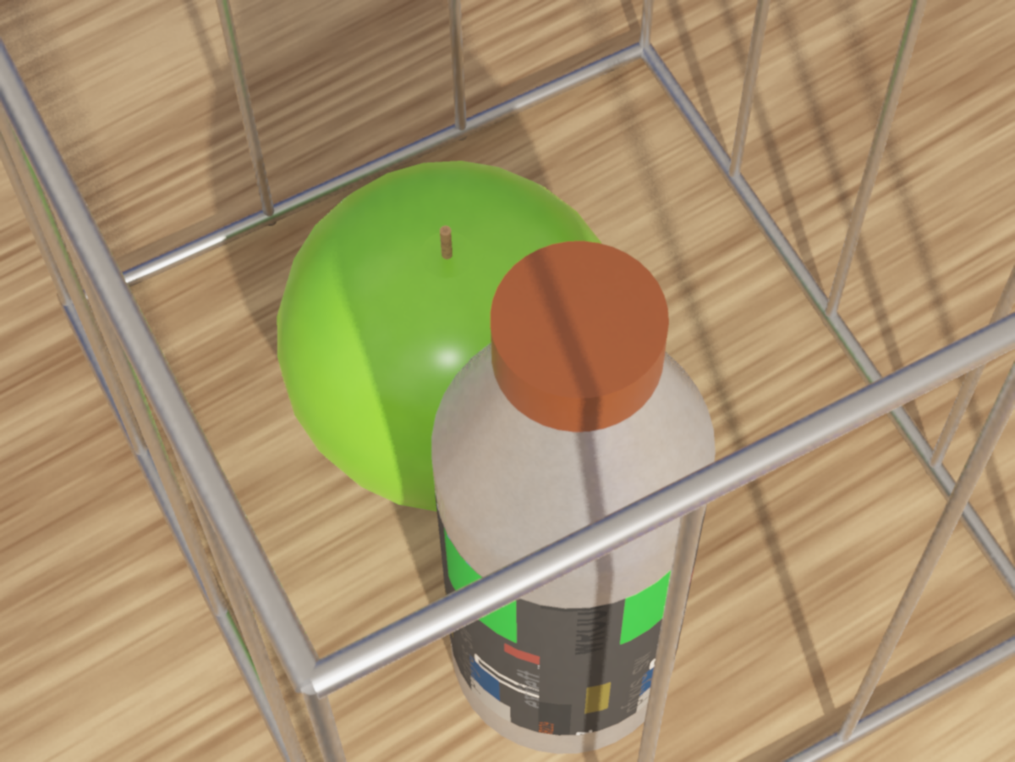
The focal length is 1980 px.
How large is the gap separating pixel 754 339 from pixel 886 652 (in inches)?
5.09

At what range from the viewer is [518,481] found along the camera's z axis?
353 millimetres

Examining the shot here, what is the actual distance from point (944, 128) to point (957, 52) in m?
0.026

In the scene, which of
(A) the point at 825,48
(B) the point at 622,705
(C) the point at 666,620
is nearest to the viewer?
(C) the point at 666,620

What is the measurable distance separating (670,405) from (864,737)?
145mm

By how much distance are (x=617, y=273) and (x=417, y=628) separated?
3.86 inches

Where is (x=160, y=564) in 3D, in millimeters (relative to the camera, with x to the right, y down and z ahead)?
(-85, 45, 488)

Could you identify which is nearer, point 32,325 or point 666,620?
point 666,620

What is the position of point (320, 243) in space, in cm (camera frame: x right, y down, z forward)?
(-4.3, -3.1, 45.3)

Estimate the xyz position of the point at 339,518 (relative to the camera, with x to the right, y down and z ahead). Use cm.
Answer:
(-4.2, 3.4, 49.3)

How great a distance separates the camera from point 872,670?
0.416m

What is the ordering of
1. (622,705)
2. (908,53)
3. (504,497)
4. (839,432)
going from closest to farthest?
(839,432) → (504,497) → (908,53) → (622,705)

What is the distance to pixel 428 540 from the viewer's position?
49.1 cm

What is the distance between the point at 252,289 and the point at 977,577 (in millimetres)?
200

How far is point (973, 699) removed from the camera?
1.545 ft

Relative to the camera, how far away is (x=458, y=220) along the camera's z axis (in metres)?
0.443

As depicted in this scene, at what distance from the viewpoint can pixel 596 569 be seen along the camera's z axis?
36.3 centimetres

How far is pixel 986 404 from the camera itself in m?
0.506

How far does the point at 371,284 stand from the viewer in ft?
1.438

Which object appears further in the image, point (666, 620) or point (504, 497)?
point (504, 497)

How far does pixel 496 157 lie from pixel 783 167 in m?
0.078

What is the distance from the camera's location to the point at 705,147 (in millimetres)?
538
